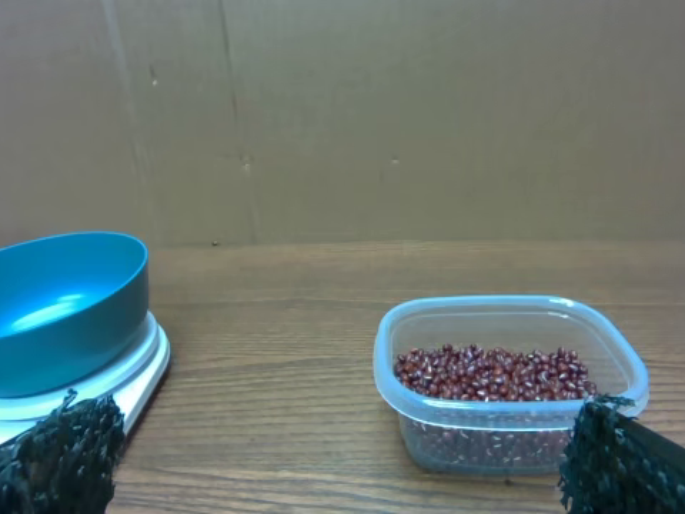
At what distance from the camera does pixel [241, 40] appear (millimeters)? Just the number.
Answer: 538
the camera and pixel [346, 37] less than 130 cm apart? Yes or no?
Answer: yes
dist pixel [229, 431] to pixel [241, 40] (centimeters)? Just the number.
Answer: 42.9
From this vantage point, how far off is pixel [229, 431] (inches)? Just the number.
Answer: 13.5
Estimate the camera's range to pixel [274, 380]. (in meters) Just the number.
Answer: 0.391
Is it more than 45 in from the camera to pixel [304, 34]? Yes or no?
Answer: no
